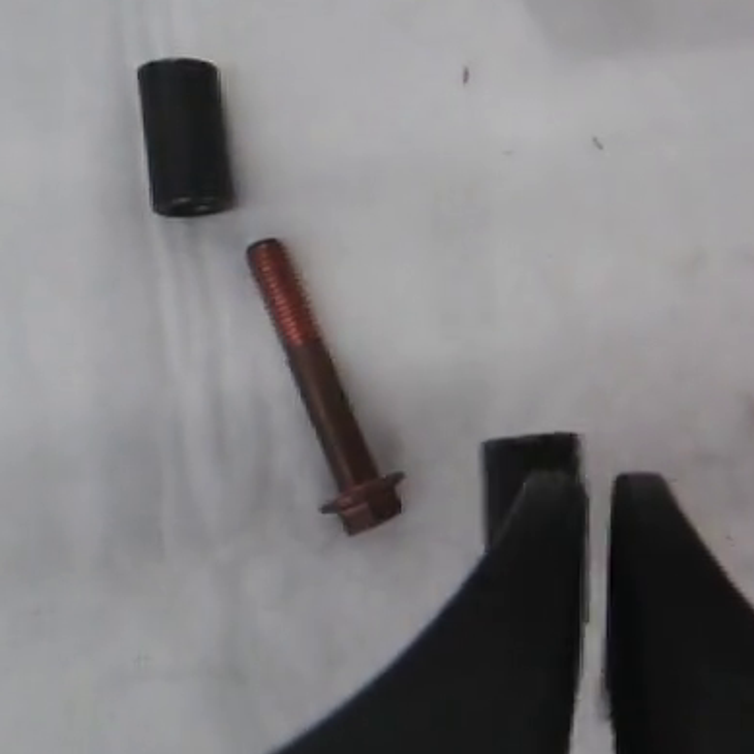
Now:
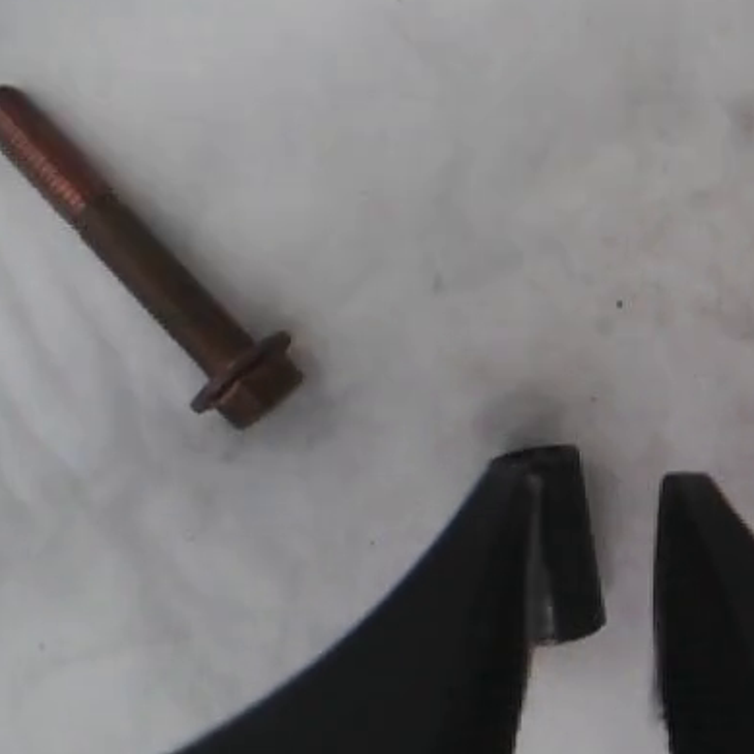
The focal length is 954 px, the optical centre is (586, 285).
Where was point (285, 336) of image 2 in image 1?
[401, 475]
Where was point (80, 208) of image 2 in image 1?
[296, 344]
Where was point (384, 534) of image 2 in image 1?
hidden
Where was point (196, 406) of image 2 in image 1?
[325, 508]
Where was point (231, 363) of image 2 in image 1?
[361, 486]
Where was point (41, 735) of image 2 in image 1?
[111, 728]
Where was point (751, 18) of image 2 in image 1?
out of view
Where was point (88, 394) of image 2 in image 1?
[242, 473]
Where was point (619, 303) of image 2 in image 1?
hidden
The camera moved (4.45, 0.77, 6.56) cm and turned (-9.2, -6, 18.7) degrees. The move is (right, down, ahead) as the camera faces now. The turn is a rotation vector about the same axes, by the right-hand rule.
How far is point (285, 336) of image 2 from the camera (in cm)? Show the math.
Match in image 1: (401, 475)
Lens distortion: small
With the camera's turn undone = (401, 475) rotated by (9.2, 6, -18.7) degrees = (548, 352)
Parallax in x = 548 - 285 = 263 px
Pixels from centre = 548 - 586 = -38 px
Depth = (focal length × move right - pixels from centre × move ahead) / parallax = (954 × 4.45 - (-38) × 6.56) / 263 = (4245.3 - (-249.28)) / 263 = 4494.58 / 263 = 17.1 cm
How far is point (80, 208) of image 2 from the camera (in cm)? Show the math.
Match in image 1: (296, 344)
Lens distortion: small
With the camera's turn undone = (296, 344) rotated by (9.2, 6, -18.7) degrees = (410, 265)
Parallax in x = 410 - 80 = 330 px
Pixels from centre = 410 - 586 = -176 px
Depth = (focal length × move right - pixels from centre × move ahead) / parallax = (954 × 4.45 - (-176) × 6.56) / 330 = (4245.3 - (-1154.56)) / 330 = 5399.86 / 330 = 16.4 cm
